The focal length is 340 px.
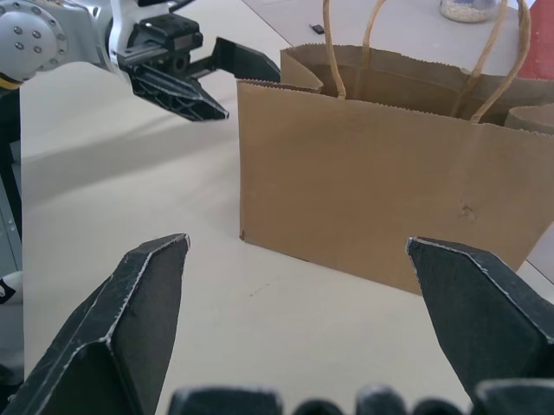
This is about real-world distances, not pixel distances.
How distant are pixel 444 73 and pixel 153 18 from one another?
8.72 inches

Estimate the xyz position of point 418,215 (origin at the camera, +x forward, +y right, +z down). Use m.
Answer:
(0.229, 0.097, 0.005)

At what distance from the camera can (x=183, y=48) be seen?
0.271m

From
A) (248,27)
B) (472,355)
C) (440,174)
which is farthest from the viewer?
(248,27)

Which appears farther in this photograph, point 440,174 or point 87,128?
point 87,128

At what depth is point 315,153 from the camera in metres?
0.226

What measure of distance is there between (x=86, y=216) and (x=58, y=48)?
143 millimetres

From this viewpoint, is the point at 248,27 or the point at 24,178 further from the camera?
the point at 248,27

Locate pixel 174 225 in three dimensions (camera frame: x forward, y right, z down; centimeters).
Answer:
(31.0, -8.9, 1.5)

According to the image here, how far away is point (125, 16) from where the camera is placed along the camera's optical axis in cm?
25.6

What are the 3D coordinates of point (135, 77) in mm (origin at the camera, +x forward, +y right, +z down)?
(257, -104, -99)

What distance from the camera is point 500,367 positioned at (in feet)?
0.213

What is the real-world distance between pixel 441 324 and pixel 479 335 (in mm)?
15

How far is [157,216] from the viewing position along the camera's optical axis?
1.038 ft

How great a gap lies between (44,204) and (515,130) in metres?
0.380

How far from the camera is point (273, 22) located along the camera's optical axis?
0.553 meters

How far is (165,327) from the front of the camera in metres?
0.079

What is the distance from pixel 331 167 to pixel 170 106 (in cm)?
13.1

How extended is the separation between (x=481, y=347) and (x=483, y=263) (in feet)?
0.057

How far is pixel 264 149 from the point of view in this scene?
0.235 meters

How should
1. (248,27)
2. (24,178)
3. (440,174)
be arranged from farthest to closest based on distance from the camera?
(248,27) > (24,178) > (440,174)

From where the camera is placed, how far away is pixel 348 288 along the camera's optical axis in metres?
0.272

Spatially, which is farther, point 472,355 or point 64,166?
point 64,166
